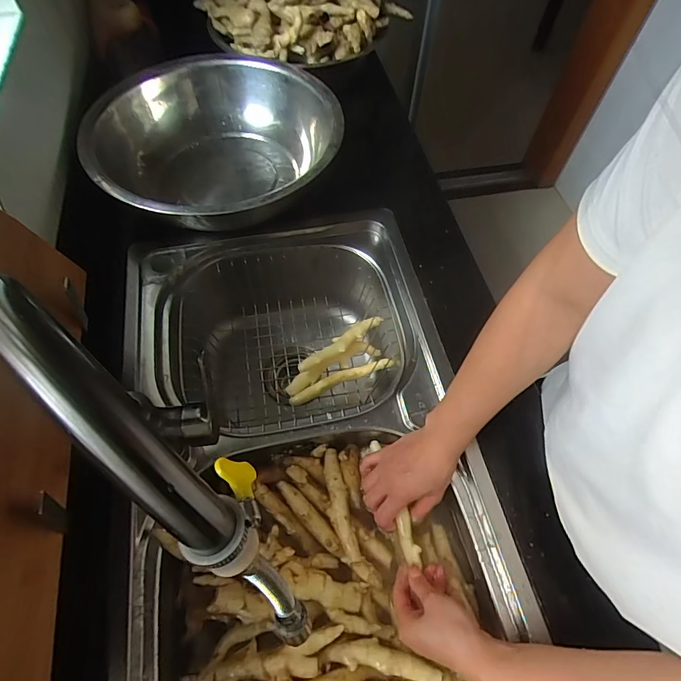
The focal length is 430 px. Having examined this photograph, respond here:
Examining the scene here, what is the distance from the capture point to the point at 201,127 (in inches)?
30.45

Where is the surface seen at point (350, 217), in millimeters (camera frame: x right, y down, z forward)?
(16, -193, 677)

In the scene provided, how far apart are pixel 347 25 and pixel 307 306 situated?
50.6 cm

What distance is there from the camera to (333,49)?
762 mm

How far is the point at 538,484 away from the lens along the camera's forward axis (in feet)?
1.564

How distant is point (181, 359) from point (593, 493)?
476 millimetres

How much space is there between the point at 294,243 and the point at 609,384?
0.494 meters

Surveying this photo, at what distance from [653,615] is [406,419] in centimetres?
29.3

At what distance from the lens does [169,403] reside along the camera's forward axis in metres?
0.542

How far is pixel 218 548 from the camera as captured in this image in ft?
0.620

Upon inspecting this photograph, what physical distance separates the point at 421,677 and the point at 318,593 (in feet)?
0.416

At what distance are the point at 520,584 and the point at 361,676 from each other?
7.34 inches

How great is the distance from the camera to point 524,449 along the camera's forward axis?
0.492 metres

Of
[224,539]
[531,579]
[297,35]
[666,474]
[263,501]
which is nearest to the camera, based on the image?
[224,539]

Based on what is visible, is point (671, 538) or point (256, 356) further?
point (256, 356)

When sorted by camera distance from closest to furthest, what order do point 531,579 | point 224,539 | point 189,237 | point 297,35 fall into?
point 224,539
point 531,579
point 189,237
point 297,35

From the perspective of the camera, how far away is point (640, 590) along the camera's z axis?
30.3 centimetres

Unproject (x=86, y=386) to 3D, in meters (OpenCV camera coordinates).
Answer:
(-0.097, 0.018, 0.165)

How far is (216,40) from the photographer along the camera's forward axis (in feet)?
2.720

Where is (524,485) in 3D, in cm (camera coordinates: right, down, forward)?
(20.4, 16.1, 47.9)

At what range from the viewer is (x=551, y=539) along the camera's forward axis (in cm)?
45.1

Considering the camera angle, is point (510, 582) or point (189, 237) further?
point (189, 237)

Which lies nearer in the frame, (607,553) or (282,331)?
(607,553)
